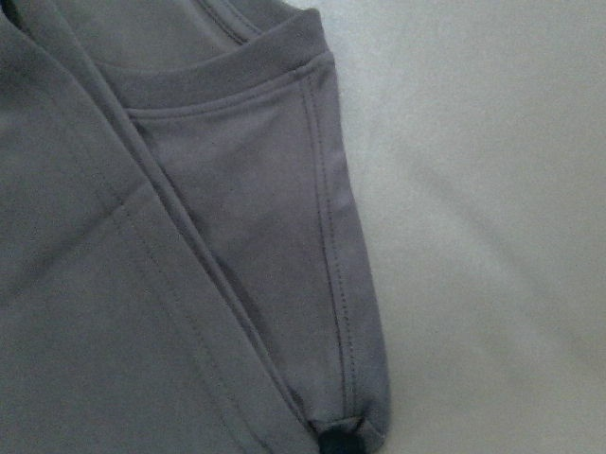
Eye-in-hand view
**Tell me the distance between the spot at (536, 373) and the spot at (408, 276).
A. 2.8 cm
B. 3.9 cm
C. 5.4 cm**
C. 5.4 cm

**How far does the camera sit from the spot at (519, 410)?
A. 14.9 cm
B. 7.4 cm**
A. 14.9 cm

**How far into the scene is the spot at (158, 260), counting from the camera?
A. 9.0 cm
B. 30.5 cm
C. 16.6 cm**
C. 16.6 cm

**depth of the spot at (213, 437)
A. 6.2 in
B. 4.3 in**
A. 6.2 in

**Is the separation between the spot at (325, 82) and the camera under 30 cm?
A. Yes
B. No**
A. Yes

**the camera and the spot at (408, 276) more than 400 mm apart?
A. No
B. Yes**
A. No

